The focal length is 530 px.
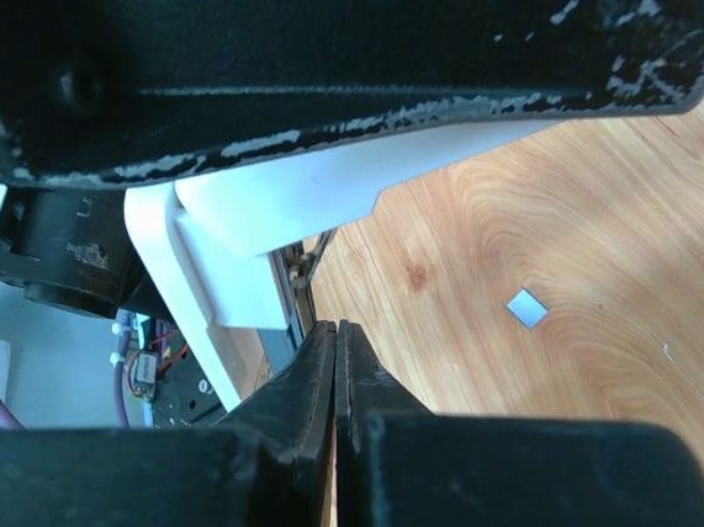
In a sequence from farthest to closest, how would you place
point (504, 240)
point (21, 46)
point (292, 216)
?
point (504, 240), point (292, 216), point (21, 46)

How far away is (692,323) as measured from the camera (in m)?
0.216

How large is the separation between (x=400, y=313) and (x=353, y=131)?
0.242 metres

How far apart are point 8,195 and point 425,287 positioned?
23.6 centimetres

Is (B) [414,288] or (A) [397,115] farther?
(B) [414,288]

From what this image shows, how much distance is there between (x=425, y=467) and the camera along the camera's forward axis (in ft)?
0.106

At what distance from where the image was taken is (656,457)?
0.108 ft

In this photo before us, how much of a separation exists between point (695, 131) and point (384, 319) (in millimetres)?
175

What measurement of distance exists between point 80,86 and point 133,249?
284mm

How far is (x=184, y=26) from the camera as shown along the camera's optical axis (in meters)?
0.059

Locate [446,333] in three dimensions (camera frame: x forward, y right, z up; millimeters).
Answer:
(279, 50, -37)

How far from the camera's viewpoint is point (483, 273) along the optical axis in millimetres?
276

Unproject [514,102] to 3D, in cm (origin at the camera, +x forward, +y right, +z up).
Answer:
(6.3, 1.9, 1.9)

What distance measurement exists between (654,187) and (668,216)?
0.050 ft

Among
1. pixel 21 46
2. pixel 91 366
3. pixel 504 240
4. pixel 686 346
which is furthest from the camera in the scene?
pixel 91 366

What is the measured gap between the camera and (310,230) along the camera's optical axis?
96mm

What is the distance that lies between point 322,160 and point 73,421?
481 millimetres

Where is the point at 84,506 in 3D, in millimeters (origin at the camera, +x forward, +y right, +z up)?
(30, -16, -14)

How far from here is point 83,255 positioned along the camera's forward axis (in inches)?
11.53

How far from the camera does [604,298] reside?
0.782 ft

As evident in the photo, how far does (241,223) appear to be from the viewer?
95 millimetres

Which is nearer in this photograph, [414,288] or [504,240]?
[504,240]

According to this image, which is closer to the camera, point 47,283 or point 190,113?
point 190,113
